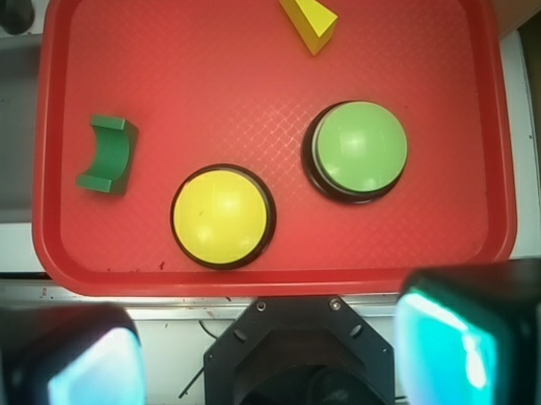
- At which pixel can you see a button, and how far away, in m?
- (359, 151), 0.274 m
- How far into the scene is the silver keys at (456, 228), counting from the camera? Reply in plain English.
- This photo doesn't show any silver keys.
